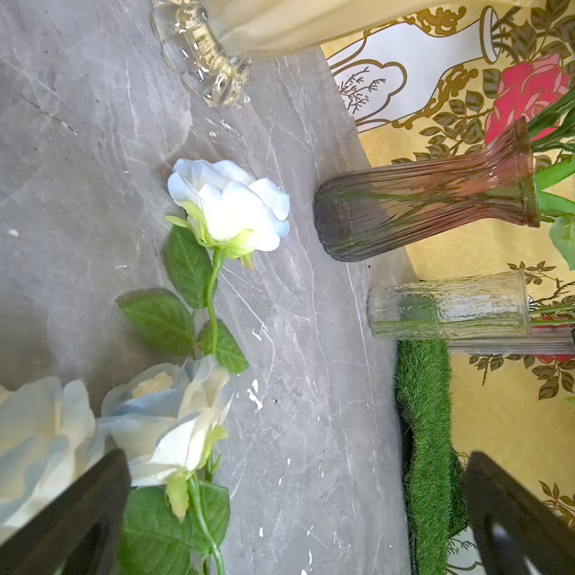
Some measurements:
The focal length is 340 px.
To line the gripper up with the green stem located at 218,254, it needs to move 2 inches to the left.
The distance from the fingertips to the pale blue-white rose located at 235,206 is 6 inches.
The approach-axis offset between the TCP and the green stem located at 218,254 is 6 inches.
